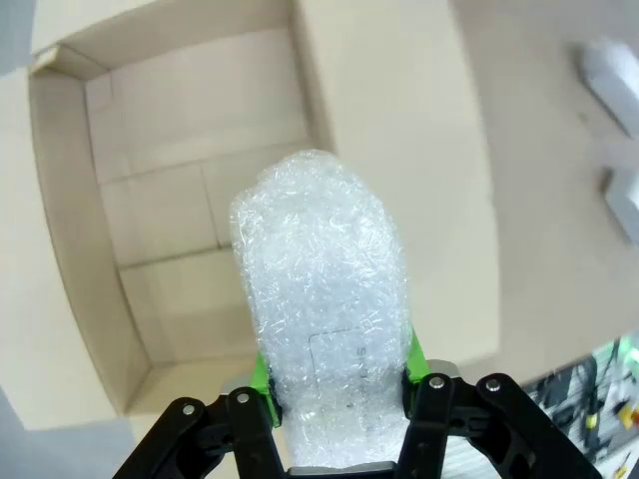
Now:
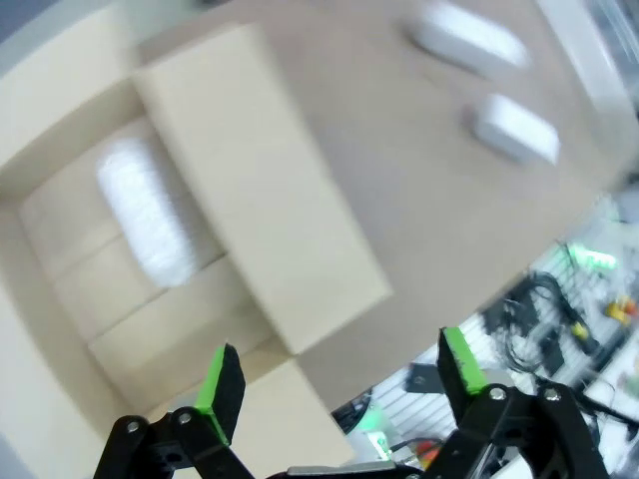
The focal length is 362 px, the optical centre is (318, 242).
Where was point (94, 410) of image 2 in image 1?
[102, 353]
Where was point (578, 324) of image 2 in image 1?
[595, 416]
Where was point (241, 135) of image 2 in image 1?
[417, 107]
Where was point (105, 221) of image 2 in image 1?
[191, 136]
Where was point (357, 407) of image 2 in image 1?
hidden
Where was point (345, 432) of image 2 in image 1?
hidden
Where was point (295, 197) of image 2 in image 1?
[450, 207]
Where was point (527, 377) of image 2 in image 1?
hidden
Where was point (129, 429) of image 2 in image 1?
on the gripper
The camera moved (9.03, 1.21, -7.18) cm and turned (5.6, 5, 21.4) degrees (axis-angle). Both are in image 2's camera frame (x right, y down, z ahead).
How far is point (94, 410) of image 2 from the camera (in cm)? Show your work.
Same point in image 1: (102, 353)
Lens distortion: too large to triangulate
Depth by eye ≈ 34.4 cm
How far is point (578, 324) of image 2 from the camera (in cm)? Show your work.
Same point in image 1: (595, 416)
Lens distortion: too large to triangulate
Depth by eye ≈ 72.1 cm
